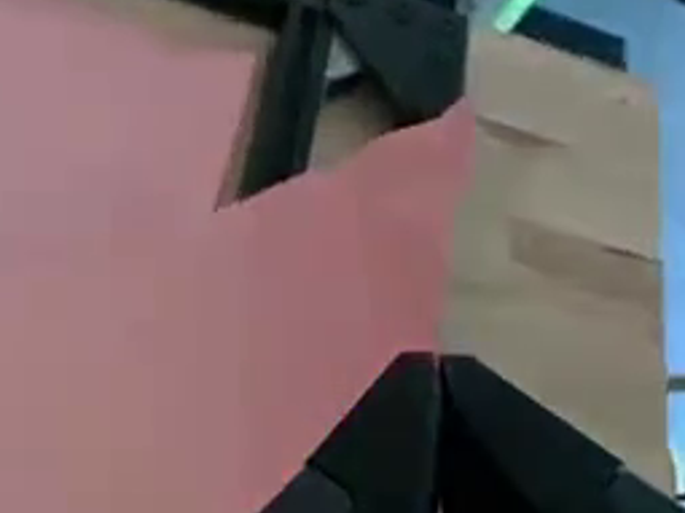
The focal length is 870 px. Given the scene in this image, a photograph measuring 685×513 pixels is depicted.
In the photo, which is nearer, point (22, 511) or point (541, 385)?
point (22, 511)

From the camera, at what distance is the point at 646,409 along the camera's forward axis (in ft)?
1.167

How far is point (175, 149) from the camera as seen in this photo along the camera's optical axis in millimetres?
320

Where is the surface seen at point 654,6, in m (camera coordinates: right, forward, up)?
(0.578, 1.592, 0.463)

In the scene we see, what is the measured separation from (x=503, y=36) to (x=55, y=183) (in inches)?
8.25

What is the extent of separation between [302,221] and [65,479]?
4.33 inches

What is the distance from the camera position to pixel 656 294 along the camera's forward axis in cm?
37.8

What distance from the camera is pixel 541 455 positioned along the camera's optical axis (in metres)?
0.074

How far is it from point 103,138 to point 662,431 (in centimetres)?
24.8

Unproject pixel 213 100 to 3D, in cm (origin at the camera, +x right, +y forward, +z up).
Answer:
(-4.9, 33.2, 5.9)

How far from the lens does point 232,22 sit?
34.7cm

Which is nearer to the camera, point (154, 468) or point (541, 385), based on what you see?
point (154, 468)

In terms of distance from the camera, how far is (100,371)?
27.6 centimetres

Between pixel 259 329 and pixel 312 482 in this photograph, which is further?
pixel 259 329

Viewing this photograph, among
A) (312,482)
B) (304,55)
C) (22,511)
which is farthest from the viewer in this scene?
(304,55)

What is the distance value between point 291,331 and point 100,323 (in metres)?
0.062

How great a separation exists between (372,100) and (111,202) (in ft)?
0.367

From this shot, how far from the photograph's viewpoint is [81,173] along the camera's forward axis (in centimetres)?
30.5

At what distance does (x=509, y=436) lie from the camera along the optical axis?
0.259ft

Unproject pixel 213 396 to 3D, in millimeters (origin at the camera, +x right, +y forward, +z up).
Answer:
(-40, 276, -44)

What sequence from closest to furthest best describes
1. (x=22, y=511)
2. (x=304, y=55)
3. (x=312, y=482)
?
(x=312, y=482) → (x=22, y=511) → (x=304, y=55)

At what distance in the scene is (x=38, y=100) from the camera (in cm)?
30.9

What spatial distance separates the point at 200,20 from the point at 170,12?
0.012 m
